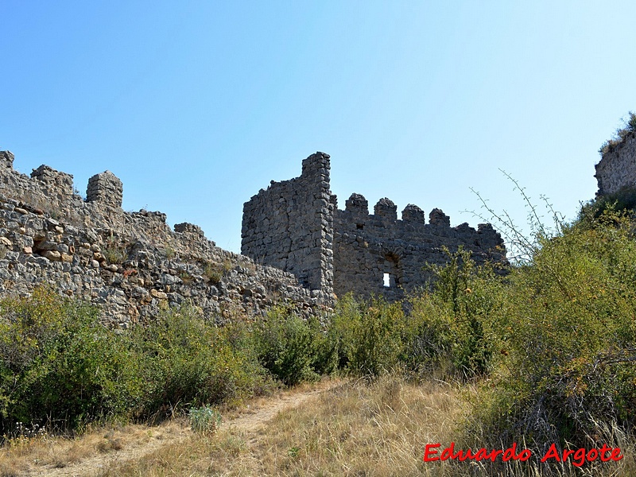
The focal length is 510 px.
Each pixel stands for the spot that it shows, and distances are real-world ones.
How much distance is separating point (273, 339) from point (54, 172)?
5.90 m

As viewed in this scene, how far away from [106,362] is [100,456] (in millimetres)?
1182

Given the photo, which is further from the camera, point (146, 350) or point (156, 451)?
point (146, 350)

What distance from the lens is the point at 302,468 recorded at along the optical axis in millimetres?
4539

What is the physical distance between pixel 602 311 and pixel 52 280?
667 centimetres

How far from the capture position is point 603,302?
408 cm

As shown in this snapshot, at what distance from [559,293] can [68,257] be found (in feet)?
21.3

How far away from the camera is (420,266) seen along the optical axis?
17.2m

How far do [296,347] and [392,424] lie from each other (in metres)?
3.95

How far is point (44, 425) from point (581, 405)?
5.27 metres

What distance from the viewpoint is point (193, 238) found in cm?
1177

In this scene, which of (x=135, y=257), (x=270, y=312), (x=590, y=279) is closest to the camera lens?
(x=590, y=279)

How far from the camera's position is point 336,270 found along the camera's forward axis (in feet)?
51.3

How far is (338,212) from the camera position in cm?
1656

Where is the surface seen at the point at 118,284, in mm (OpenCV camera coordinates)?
(-3134, 717, 7945)

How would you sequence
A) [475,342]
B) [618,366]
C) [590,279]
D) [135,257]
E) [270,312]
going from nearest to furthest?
[618,366] → [590,279] → [475,342] → [135,257] → [270,312]

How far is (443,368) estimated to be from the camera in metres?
6.83

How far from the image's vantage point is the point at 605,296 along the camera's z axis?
4.11 meters

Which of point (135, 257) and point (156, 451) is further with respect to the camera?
point (135, 257)

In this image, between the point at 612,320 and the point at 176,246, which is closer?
the point at 612,320

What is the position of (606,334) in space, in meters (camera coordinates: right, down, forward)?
(2.20, 0.73, 3.86)

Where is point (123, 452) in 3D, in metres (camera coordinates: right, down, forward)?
(-1.98, 2.18, 5.15)

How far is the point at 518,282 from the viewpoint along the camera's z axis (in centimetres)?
572
